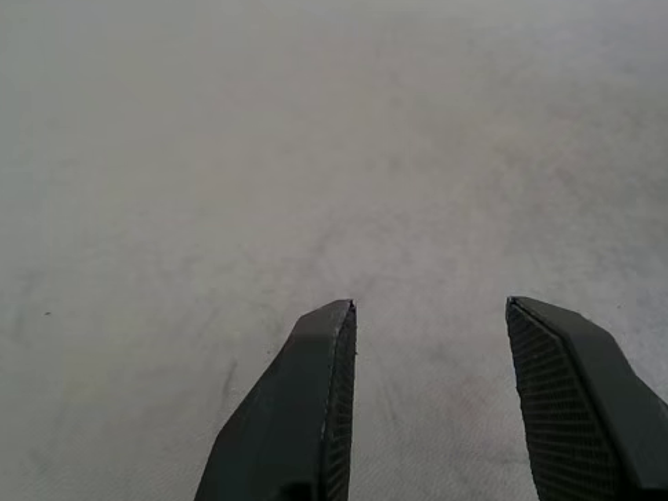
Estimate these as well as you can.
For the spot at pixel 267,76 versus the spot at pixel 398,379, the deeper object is the spot at pixel 267,76.
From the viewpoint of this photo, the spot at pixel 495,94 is 20.3cm away.
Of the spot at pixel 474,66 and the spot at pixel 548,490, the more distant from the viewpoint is the spot at pixel 474,66.
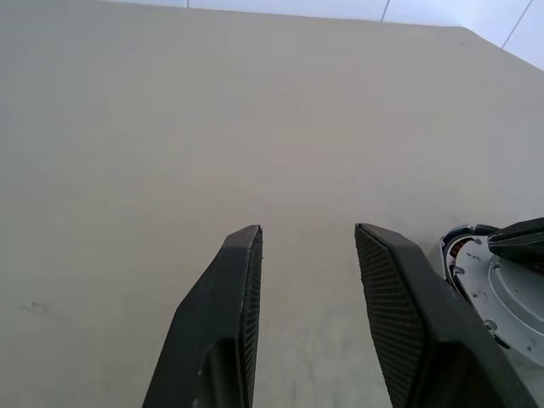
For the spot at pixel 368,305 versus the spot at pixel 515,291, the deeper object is the spot at pixel 515,291.
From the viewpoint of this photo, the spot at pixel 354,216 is 25.0cm away.
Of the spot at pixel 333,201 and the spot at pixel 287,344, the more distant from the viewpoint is the spot at pixel 333,201.
